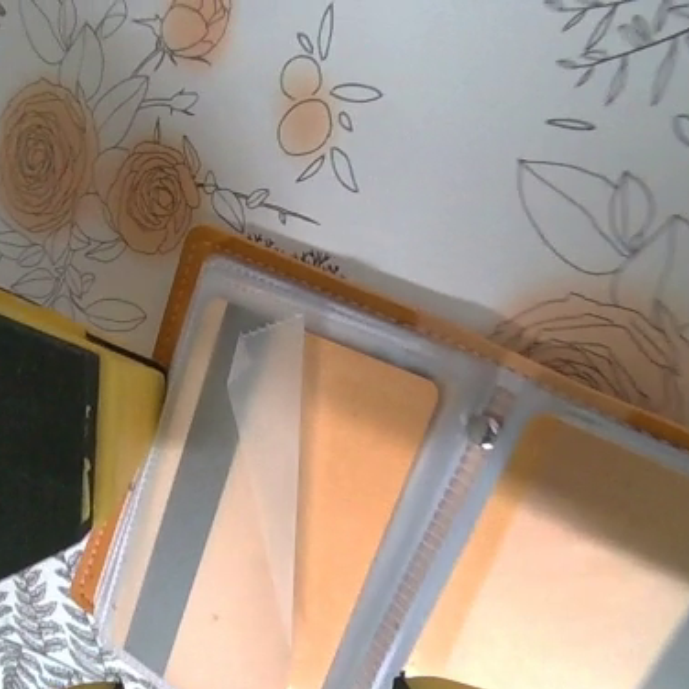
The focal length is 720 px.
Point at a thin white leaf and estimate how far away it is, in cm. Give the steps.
Position in the image: (114, 110)
Edges: (101, 143), (130, 78)
Apparent size = √((130 − 101)² + (143 − 78)²) = 71 px
Physical size ≈ 1.7 cm
Depth = focal length × physical size ÷ apparent size = 720 × 1.7 ÷ 71 = 17.2 cm
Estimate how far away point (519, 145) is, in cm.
12.7
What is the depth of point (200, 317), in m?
0.15
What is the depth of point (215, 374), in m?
0.15
